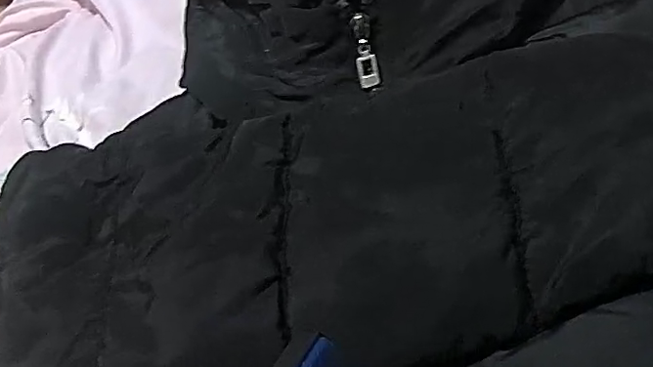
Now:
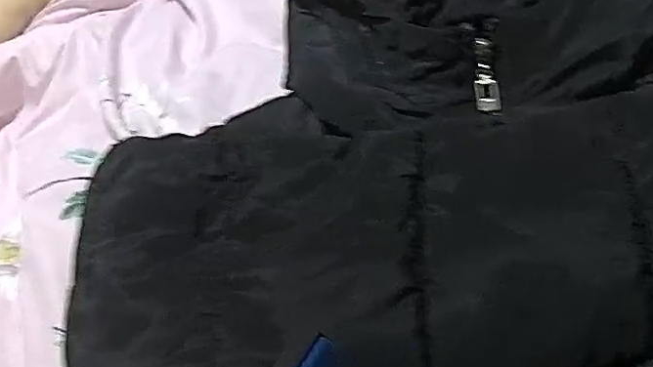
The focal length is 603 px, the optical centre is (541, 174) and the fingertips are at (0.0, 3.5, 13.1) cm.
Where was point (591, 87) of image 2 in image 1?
[473, 51]
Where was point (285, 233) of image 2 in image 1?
[162, 232]
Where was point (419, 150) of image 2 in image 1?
[286, 135]
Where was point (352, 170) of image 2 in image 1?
[222, 162]
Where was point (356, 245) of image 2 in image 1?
[218, 238]
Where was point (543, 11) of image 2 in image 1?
out of view
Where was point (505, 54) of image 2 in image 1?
[385, 26]
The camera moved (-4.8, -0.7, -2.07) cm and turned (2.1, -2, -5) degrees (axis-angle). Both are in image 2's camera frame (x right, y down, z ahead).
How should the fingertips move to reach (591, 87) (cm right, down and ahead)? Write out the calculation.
Match in image 1: (473, 51)
Lens distortion: small
Corrected for the turn = (473, 51) rotated by (-2.1, 2, 5) degrees = (505, 70)
Shift in x = 505 - 591 = -86 px
Pixels from centre = 505 - 541 = -36 px
Depth = (focal length × move right - pixels from centre × move ahead) / shift = (603 × (-4.8) - (-36) × (-2.07)) / (-86) = (-2894.4 - 74.52) / (-86) = -2968.92 / (-86) = 34.5 cm
Right of the camera = (x - centre x) × depth / focal length = (591 - 541) × 34.5 / 603 = 2.9 cm
Down from the camera = (y - centre y) × depth / focal length = (87 - 174) × 34.5 / 603 = -5.0 cm
Offset = (right, down, depth) - fingertips = (2.9, -5.0, 34.5) - (0.0, 3.5, 13.1) = (2.9, -8.5, 21.4) cm
Between the fingers? no
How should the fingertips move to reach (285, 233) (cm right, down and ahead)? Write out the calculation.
Match in image 1: (162, 232)
Lens distortion: too large to triangulate
Depth by eye ≈ 25.6 cm
Right of the camera ≈ -11.6 cm
Down from the camera ≈ 2.7 cm
Offset = (right, down, depth) - fingertips = (-11.6, 2.7, 25.6) - (0.0, 3.5, 13.1) = (-11.6, -0.8, 12.5) cm
Between the fingers? no
